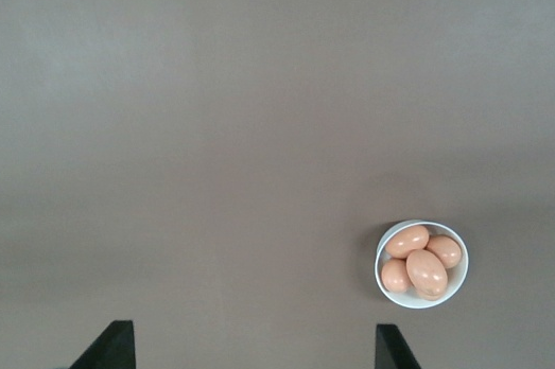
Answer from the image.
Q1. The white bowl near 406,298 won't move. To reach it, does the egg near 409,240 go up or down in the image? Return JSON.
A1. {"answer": "down"}

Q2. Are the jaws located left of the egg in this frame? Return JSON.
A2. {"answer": true}

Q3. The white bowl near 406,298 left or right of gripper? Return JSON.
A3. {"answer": "right"}

